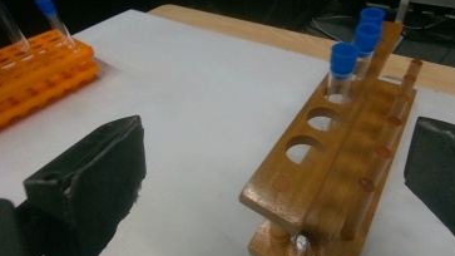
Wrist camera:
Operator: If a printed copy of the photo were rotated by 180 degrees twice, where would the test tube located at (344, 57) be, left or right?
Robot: right
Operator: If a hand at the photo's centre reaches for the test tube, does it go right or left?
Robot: right
